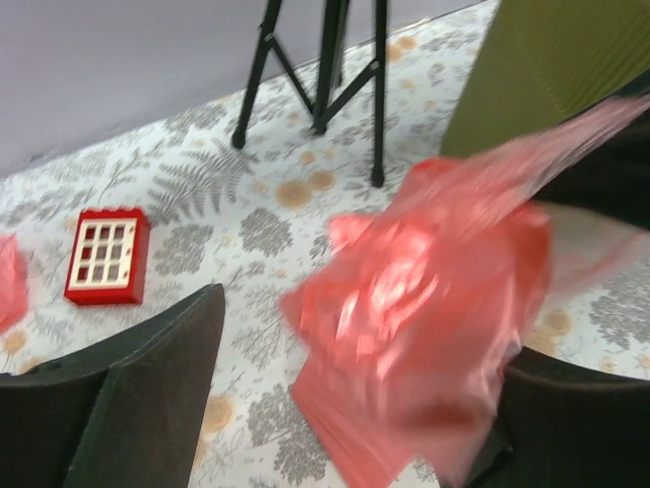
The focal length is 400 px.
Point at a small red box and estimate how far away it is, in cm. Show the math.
Pixel: (107, 271)
Edge pixels: (102, 304), (113, 209)
Size in the image = √((113 − 102)² + (304 − 209)²) = 96 px
Physical size ≈ 9.9 cm
Distance from the camera = focal length × physical size / size in the image = 400 × 9.9 / 96 = 41.2 cm
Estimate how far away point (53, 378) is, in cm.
6.2
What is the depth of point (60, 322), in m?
0.40
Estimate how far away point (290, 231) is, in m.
0.46
